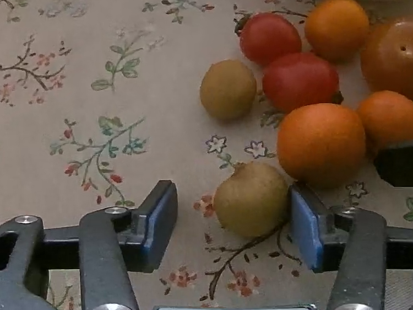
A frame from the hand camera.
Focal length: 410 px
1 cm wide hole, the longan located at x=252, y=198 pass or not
no

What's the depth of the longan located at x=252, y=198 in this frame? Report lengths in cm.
Maybe 14.7 cm.

